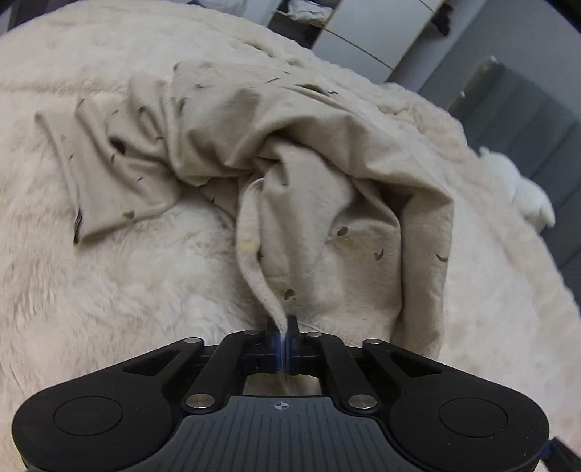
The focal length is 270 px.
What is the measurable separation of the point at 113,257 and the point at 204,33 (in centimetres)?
70.0

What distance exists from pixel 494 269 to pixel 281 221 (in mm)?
453

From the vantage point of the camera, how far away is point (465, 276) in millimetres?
295

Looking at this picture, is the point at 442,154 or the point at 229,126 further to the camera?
the point at 442,154

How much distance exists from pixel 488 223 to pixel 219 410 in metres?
0.701

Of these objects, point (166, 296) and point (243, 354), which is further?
point (166, 296)

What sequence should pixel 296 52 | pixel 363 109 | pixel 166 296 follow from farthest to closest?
pixel 296 52
pixel 363 109
pixel 166 296

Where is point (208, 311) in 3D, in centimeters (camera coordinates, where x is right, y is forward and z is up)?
(-3.6, 12.5, -2.4)

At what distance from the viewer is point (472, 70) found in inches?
37.80

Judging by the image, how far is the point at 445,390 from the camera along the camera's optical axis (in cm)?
6.2

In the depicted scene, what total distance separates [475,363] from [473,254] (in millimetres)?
215

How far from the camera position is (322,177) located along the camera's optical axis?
12.4cm

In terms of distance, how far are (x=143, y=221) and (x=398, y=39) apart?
2.004 meters

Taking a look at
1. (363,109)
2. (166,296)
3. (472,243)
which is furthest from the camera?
(363,109)

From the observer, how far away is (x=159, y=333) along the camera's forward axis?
0.108 m

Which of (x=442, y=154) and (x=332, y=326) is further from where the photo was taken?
(x=442, y=154)

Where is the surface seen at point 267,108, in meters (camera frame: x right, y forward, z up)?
(-0.008, 0.112, 0.071)

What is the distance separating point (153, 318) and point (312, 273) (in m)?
0.074

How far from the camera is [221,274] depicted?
13.9cm

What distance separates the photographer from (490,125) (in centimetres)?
90.8

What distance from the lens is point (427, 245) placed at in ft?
0.408

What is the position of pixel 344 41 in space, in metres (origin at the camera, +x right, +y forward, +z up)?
(0.387, 1.293, 1.398)

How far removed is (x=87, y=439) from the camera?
39 mm
